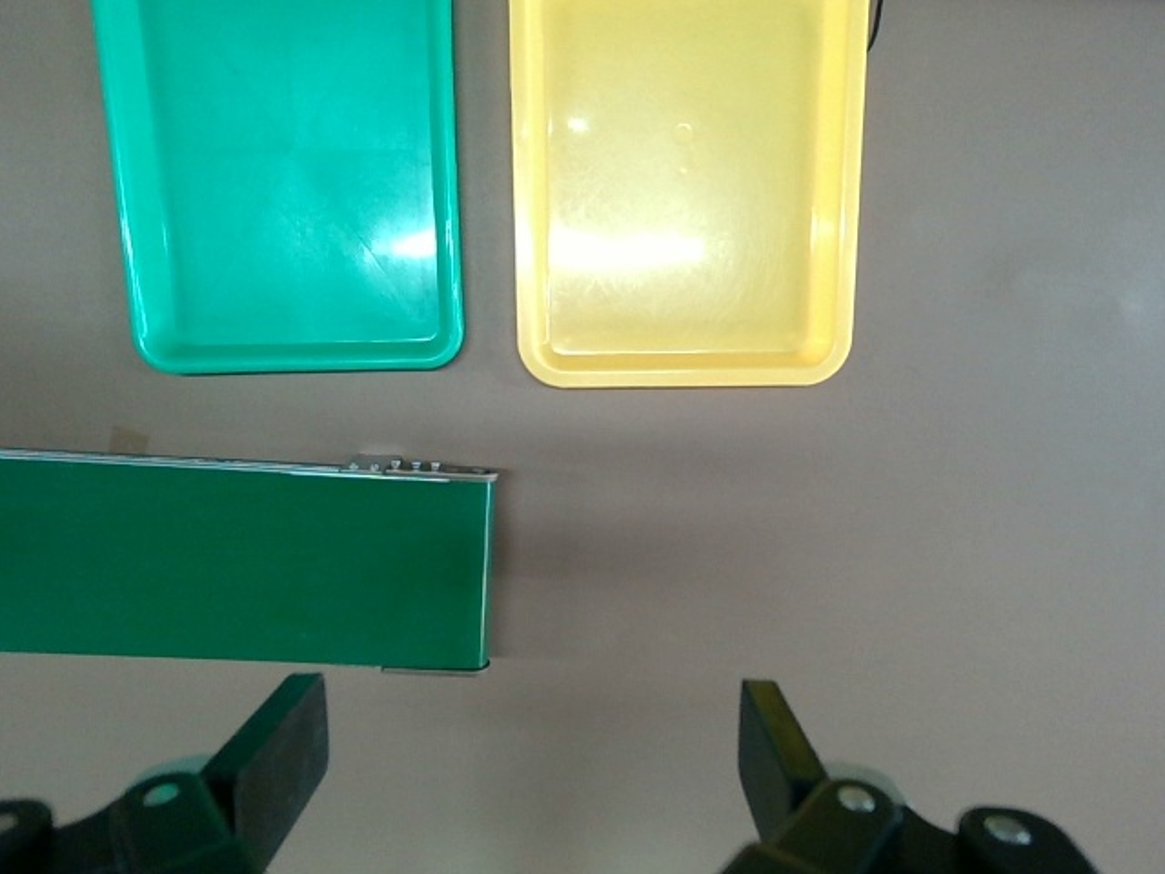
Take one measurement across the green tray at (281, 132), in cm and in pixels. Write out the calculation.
Physical size ≈ 25.0 cm
Edge pixels: (117, 190), (455, 177)
Apparent size = √((455 − 117)² + (190 − 177)²) = 338 px
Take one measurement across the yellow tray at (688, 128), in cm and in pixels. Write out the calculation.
Physical size ≈ 26.5 cm
Edge pixels: (516, 193), (858, 193)
Apparent size = 858 − 516 = 342 px
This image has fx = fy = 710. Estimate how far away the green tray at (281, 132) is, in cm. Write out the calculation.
Depth = focal length × physical size / apparent size = 710 × 25.0 / 338 = 52.5 cm
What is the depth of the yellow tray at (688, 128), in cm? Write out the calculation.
Depth = focal length × physical size / apparent size = 710 × 26.5 / 342 = 55.0 cm
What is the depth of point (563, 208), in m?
0.555
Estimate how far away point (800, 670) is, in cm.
62.7
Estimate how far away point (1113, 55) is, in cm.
55.4
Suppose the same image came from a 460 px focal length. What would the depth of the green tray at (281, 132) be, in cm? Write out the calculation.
Depth = focal length × physical size / apparent size = 460 × 25.0 / 338 = 34.0 cm
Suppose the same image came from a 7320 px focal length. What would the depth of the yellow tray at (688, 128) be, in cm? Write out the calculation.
Depth = focal length × physical size / apparent size = 7320 × 26.5 / 342 = 567.2 cm
